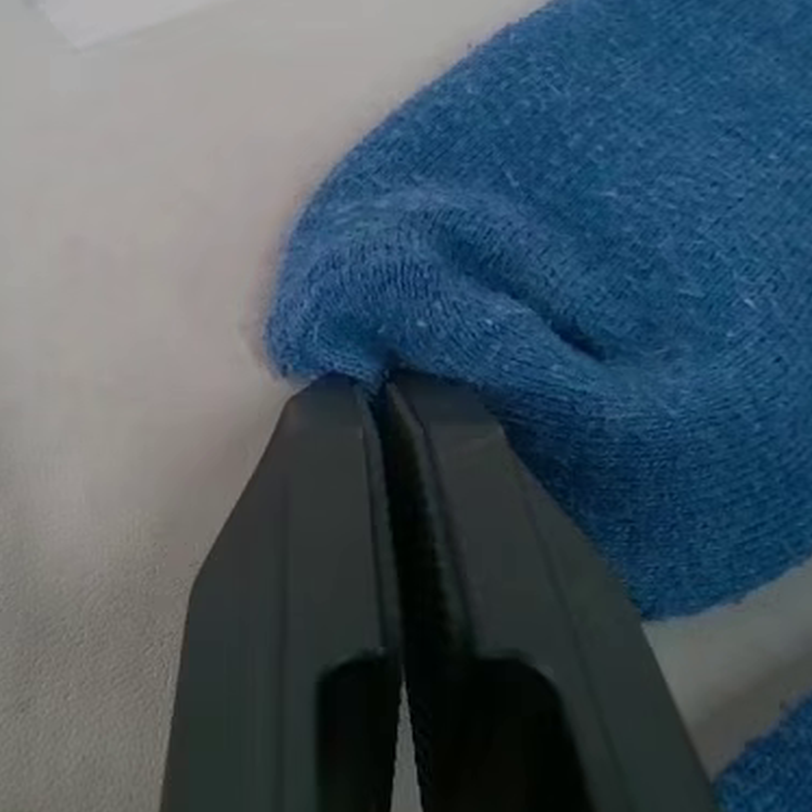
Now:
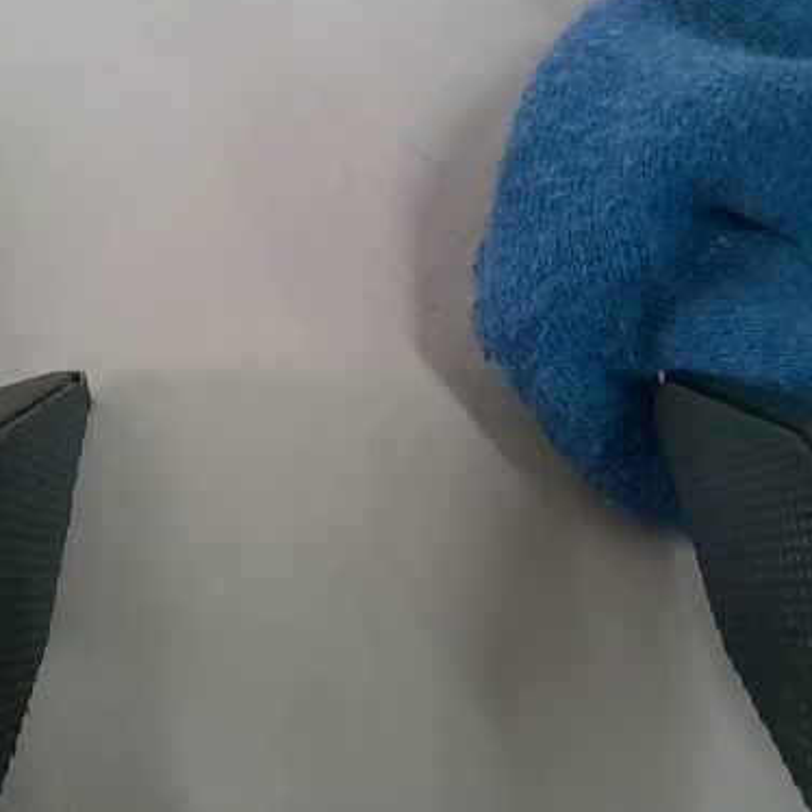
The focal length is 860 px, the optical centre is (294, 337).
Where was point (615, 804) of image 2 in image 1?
out of view
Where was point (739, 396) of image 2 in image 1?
on the gripper
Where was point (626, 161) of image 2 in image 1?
moved
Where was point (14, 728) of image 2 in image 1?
on the gripper
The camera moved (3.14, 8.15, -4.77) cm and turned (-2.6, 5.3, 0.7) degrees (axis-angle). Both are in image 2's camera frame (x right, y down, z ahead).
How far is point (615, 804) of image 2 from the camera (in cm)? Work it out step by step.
In image 1: out of view, so can't triangulate
Depth by eye ~ 8.6 cm
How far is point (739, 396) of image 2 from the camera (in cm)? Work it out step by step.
In image 1: it moves with the camera, so can't triangulate
Depth by eye ~ 8.8 cm
